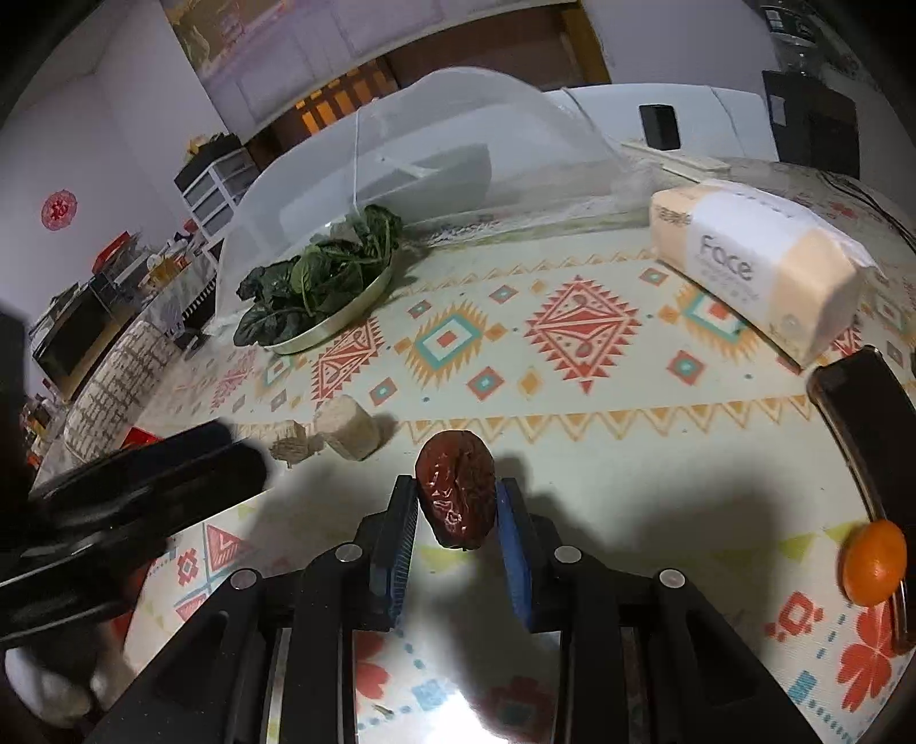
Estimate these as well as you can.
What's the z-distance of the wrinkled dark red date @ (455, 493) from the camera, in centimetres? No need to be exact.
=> 11 centimetres
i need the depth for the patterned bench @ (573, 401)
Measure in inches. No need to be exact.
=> 7 inches
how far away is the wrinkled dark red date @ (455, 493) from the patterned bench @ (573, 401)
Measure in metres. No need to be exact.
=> 0.09 metres
